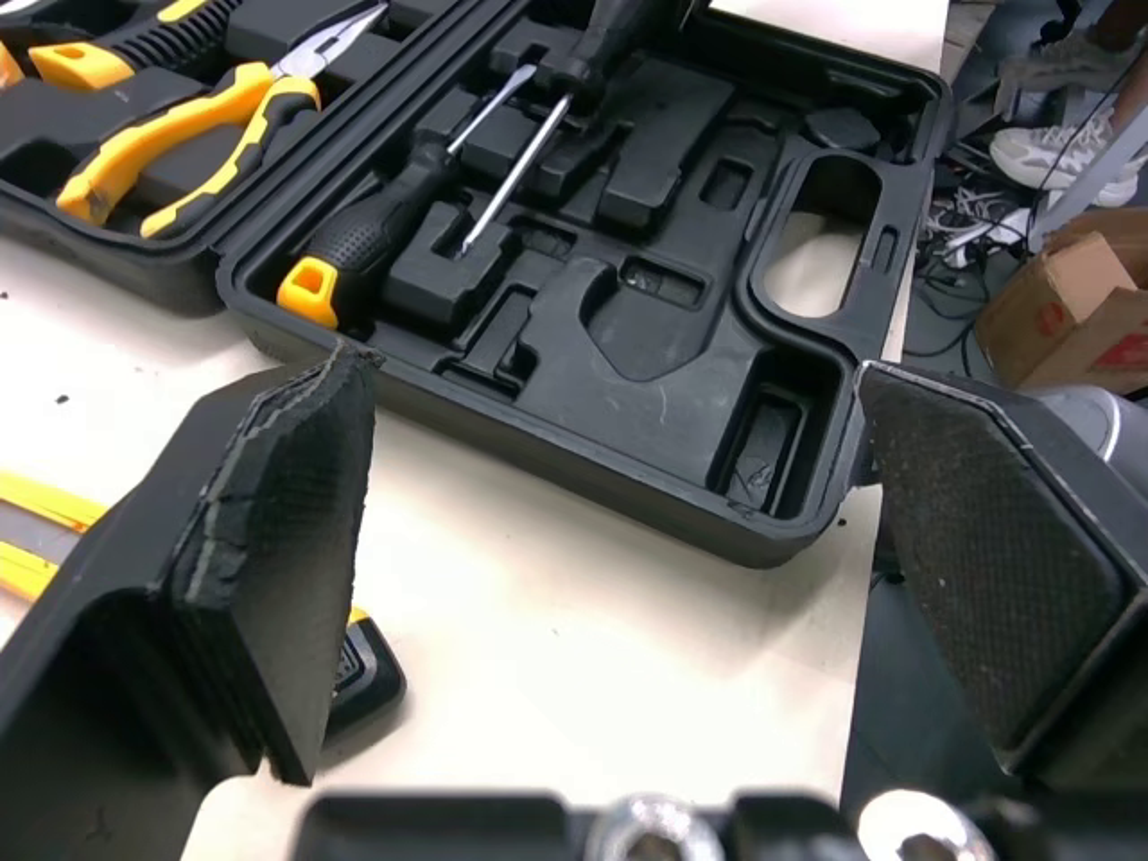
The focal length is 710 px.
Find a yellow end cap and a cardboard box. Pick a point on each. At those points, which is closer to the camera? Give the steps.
Yellow end cap: pixel (309, 286), depth ≈ 21.8 cm
Cardboard box: pixel (1066, 321), depth ≈ 101.1 cm
Compare the depths: 21.8 < 101.1
Closer: yellow end cap
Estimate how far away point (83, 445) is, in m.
0.210
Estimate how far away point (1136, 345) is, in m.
1.017
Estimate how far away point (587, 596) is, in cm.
19.1
